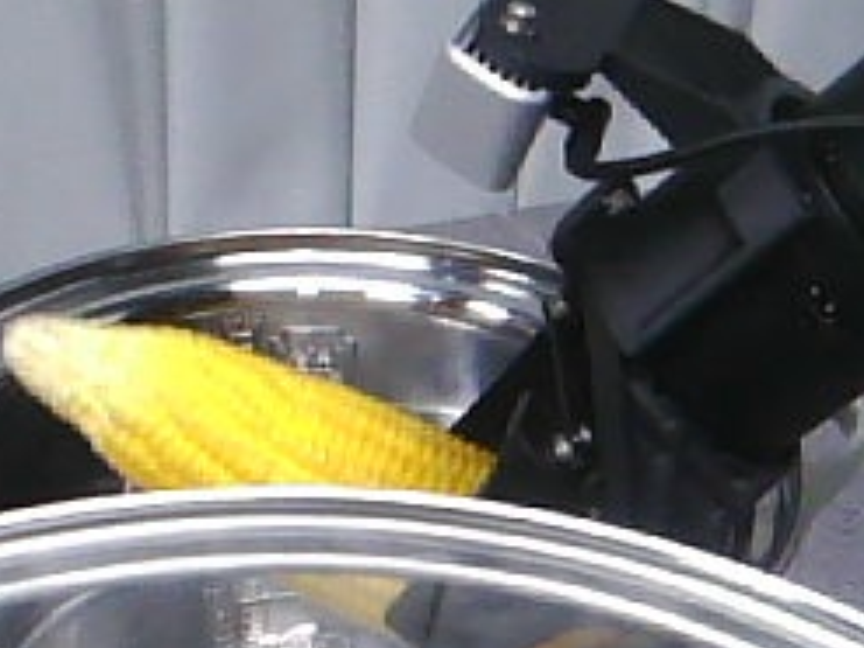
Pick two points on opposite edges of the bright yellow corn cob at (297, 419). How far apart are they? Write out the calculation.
Real span: about 11.0 cm
Endpoints: (32, 396), (450, 433)
Apparent span = sqrt((450 - 32)^2 + (433 - 396)^2) = 420 px
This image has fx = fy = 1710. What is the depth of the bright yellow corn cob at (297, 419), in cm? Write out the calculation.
Depth = focal length * real span / apparent span = 1710 * 11.0 / 420 = 44.8 cm
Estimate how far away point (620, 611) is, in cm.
18.1
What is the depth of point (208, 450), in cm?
42.0
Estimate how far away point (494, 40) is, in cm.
33.5
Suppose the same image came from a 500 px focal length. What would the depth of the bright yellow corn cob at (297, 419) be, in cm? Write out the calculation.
Depth = focal length * real span / apparent span = 500 * 11.0 / 420 = 13.1 cm
